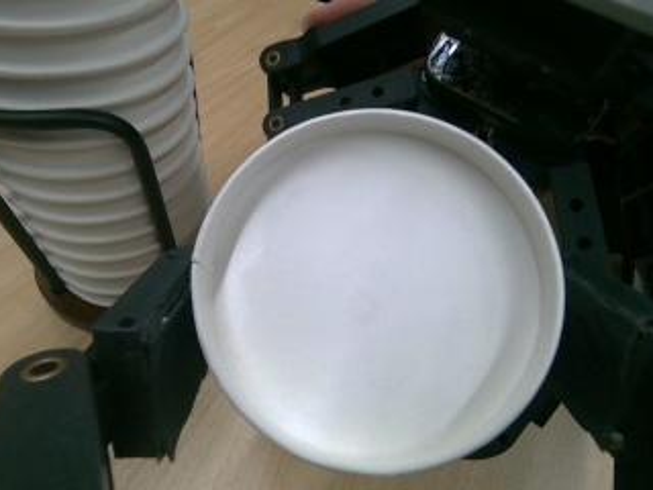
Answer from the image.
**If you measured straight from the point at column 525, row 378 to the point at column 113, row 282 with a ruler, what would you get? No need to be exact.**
approx. 195 mm

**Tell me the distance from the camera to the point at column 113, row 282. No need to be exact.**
approx. 211 mm

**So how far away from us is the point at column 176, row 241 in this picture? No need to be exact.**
approx. 209 mm

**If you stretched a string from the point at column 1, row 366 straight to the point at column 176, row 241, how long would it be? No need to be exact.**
approx. 107 mm

